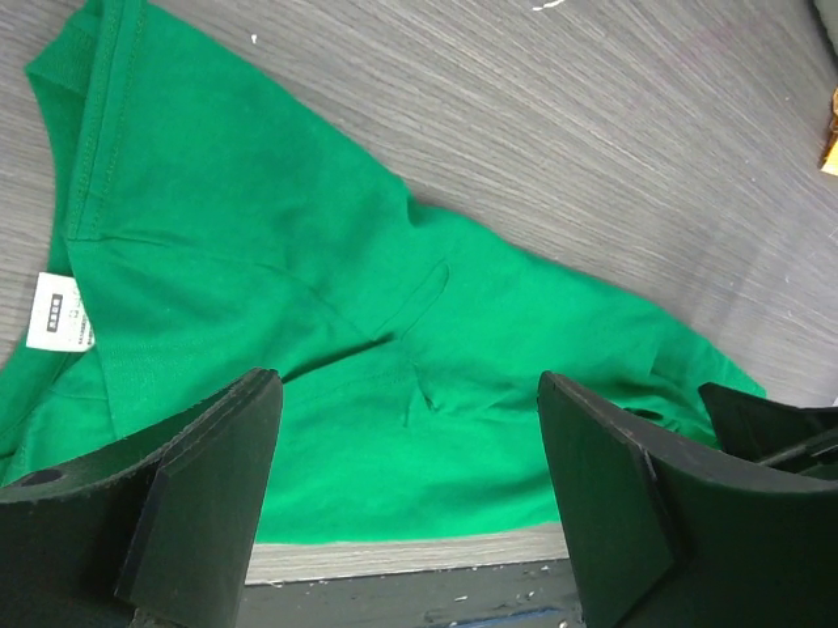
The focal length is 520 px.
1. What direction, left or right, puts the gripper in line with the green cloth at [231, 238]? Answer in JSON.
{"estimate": "left"}
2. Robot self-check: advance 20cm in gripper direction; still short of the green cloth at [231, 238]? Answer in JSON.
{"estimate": false}
